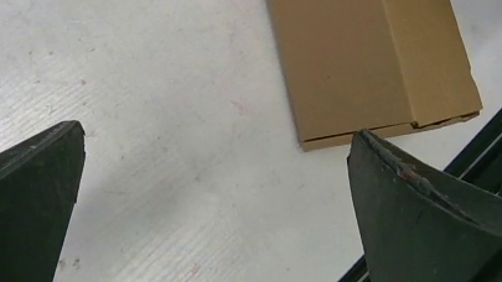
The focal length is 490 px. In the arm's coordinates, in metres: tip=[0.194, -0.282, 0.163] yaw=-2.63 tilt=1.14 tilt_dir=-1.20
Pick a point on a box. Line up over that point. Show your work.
Box: at (369, 38)
Spot straight below the gripper: (152, 165)
Gap right in the picture ≈ 0.093 m
Gap up in the picture ≈ 0.060 m
Picture right, in the arm's axes = (cos(yaw), sin(yaw)) = (cos(-2.63), sin(-2.63)) = (-0.872, -0.490)
Picture up, in the arm's axes = (-sin(yaw), cos(yaw)) = (0.490, -0.872)
Move = gap right · picture right + gap up · picture up = 0.093 · (-0.872, -0.490) + 0.060 · (0.490, -0.872) = (-0.052, -0.098) m
Goal = tip + move = (0.194, -0.282) + (-0.052, -0.098) = (0.142, -0.380) m
Length of the move = √((-0.052)² + (-0.098)²) = 0.111 m
Lined up to begin with (within 0.02 m)? 0.111 ≥ 0.02, so no
